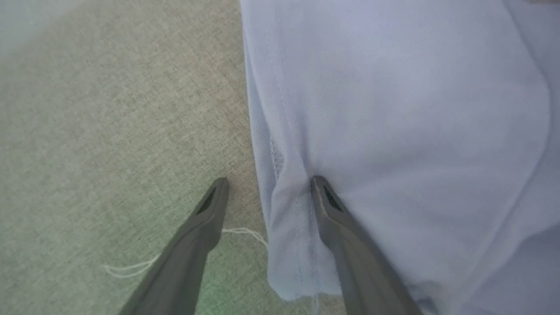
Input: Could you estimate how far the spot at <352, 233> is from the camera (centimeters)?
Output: 7.1 cm or so.
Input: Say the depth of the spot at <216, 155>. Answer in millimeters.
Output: 106 mm or so.
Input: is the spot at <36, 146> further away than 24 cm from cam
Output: no
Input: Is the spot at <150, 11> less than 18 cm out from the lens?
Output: yes
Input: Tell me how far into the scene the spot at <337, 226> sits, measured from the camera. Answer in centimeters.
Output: The camera is 7.5 cm from the spot at <337, 226>.
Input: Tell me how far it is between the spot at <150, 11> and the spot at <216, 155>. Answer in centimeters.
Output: 10.2 cm or so.
